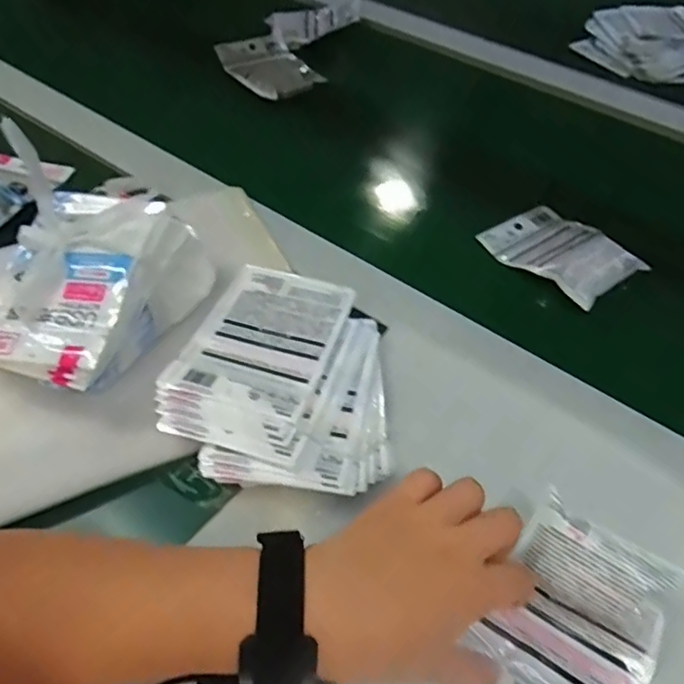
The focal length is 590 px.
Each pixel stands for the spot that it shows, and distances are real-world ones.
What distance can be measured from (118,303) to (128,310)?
0.011 metres

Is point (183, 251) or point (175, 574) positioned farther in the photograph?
point (183, 251)

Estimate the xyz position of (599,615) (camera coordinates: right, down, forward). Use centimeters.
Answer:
(14.4, 15.3, 32.9)

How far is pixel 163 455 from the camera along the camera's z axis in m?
0.407

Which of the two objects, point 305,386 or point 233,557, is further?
point 305,386

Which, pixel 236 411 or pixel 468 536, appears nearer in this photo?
pixel 468 536

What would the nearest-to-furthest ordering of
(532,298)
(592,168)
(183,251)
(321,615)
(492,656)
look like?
1. (321,615)
2. (492,656)
3. (183,251)
4. (532,298)
5. (592,168)

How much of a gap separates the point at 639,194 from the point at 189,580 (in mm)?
630

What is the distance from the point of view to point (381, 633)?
0.284 meters

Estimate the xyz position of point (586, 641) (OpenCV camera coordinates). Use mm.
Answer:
(141, 173, 338)

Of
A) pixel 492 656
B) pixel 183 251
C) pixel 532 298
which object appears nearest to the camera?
pixel 492 656

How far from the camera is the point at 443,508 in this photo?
0.317 m

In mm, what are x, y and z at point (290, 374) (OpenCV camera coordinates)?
(-37, 24, 430)

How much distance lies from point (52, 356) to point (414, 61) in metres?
0.612

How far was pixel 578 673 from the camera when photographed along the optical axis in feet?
1.081

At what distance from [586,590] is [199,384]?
0.902ft

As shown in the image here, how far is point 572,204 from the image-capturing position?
2.290ft

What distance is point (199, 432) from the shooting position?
0.397 m

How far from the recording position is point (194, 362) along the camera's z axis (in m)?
0.430

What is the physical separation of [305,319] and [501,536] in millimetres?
223

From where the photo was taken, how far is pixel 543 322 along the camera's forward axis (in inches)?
21.38

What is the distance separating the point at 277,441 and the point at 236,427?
0.030m

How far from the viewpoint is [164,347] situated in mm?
446
